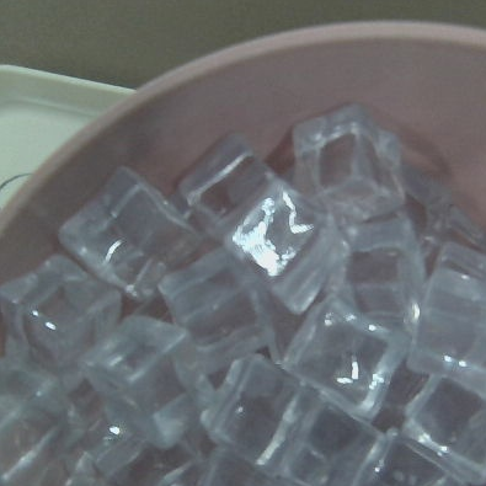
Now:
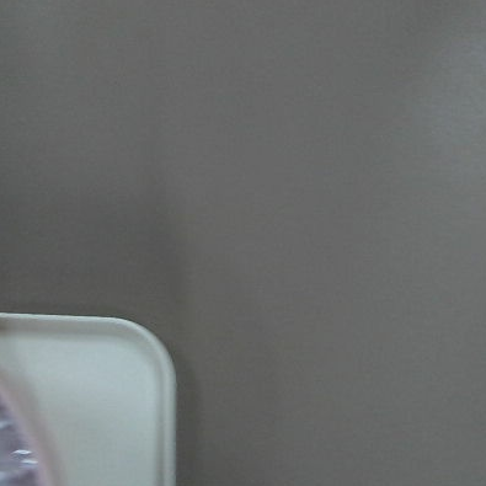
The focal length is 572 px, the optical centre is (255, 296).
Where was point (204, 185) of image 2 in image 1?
out of view
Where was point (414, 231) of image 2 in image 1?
out of view
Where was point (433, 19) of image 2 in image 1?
out of view
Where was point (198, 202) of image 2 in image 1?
out of view
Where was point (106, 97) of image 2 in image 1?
out of view
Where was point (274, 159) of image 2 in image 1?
out of view
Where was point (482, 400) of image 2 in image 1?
out of view
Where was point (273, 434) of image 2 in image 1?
out of view
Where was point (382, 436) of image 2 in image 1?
out of view
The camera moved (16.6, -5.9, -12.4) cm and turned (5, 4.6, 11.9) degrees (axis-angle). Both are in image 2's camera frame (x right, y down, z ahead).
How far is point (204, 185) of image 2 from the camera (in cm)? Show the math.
Same point in image 1: out of view, so can't triangulate
Depth ≈ 34.8 cm
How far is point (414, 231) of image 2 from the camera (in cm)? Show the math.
Same point in image 1: out of view, so can't triangulate
Depth ≈ 34.1 cm
